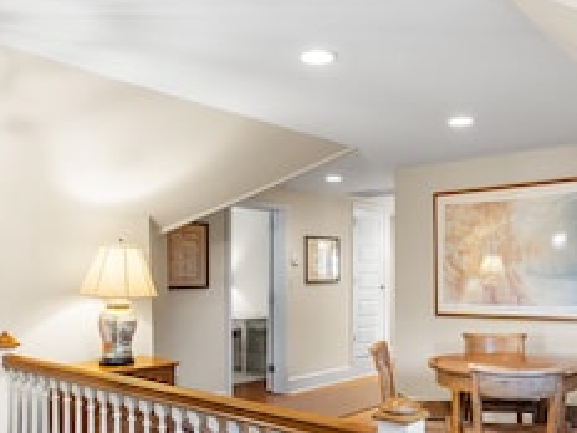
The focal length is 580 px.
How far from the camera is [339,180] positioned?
6.02 metres

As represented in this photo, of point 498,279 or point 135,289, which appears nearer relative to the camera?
point 135,289

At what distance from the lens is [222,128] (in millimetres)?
3718

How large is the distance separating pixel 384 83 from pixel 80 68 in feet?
4.81

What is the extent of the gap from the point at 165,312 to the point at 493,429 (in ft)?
10.5

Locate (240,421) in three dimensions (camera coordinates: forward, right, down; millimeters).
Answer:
(1984, -155, 729)

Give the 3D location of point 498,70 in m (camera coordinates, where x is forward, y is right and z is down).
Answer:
(2.79, 1.03, -0.68)

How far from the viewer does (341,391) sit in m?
6.21

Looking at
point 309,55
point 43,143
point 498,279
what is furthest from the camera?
point 498,279

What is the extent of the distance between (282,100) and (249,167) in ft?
3.23

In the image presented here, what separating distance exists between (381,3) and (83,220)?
8.04ft

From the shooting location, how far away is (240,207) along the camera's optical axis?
21.0 ft

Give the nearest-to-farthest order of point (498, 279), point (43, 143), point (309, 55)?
point (309, 55)
point (43, 143)
point (498, 279)

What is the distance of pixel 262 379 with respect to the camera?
262 inches

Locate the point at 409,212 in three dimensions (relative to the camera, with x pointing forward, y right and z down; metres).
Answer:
(5.29, 1.15, 0.00)

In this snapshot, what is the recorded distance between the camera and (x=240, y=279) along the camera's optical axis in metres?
7.00

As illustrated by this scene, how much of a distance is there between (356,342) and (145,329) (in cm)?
349

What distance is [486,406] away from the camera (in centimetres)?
377

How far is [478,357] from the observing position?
3.86 m

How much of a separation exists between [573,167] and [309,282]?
3067mm

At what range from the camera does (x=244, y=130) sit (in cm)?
382

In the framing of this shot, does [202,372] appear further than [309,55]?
Yes
